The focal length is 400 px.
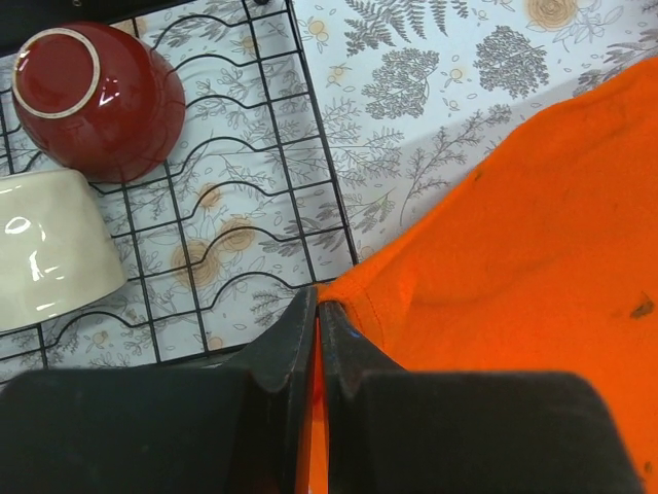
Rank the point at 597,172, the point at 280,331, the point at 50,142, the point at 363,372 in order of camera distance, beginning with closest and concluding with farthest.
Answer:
1. the point at 363,372
2. the point at 280,331
3. the point at 50,142
4. the point at 597,172

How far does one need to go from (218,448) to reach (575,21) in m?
0.421

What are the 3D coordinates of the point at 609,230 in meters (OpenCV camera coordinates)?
(0.210, -0.015, 0.290)

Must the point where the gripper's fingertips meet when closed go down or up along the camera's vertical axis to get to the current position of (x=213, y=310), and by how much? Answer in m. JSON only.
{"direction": "down", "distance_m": 0.029}

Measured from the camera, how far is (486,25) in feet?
1.083

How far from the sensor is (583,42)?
32.6 centimetres

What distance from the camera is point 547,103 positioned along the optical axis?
32.2 centimetres

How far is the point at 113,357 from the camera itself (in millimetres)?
315

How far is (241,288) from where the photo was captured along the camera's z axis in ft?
1.040

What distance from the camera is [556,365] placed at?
0.284 meters

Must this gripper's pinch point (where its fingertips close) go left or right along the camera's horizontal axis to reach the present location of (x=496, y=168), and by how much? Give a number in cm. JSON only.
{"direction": "right", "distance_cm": 11.7}

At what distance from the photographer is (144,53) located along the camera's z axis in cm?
28.3

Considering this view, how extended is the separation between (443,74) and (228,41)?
181mm

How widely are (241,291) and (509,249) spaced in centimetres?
20.1

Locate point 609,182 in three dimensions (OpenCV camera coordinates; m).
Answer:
(0.209, -0.049, 0.289)

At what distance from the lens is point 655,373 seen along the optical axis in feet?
0.934

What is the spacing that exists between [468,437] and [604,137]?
334mm

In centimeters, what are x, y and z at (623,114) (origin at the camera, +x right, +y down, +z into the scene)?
(21.7, -9.7, 28.5)

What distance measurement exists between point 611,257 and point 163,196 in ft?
1.130

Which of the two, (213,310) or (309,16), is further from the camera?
(309,16)

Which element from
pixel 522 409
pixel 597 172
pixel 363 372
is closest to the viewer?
pixel 522 409

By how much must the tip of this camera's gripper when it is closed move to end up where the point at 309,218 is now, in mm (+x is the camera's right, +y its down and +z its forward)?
(-7, -43, 171)

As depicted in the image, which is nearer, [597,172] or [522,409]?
[522,409]

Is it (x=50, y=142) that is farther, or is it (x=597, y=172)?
(x=597, y=172)

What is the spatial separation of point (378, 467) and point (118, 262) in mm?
295

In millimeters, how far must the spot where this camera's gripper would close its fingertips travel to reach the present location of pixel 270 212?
183

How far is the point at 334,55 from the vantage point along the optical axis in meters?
0.333
